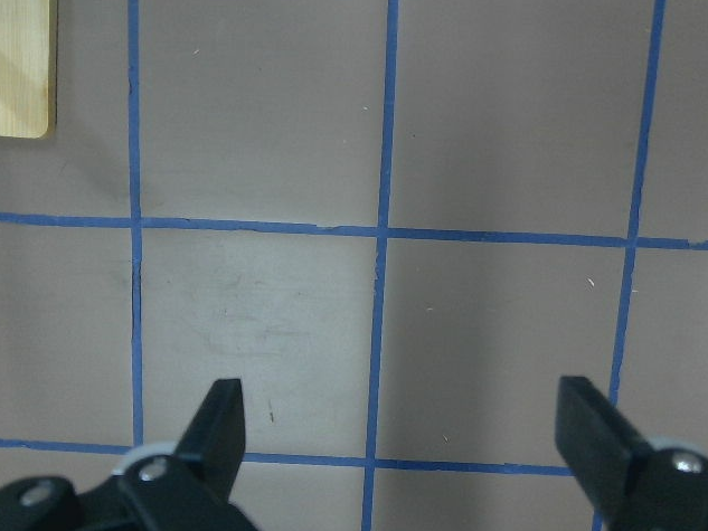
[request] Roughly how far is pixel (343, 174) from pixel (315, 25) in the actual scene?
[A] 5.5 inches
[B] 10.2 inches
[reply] A
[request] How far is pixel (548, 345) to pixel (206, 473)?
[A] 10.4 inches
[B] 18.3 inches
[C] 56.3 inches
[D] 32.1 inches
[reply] B
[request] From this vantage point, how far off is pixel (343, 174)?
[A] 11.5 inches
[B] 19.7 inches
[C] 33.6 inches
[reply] B
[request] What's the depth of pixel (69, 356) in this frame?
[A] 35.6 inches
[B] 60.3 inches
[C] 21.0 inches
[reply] C
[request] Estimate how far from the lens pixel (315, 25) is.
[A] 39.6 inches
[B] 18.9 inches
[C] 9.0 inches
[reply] B
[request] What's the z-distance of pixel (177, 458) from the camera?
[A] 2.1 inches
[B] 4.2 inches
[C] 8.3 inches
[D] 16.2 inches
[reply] B
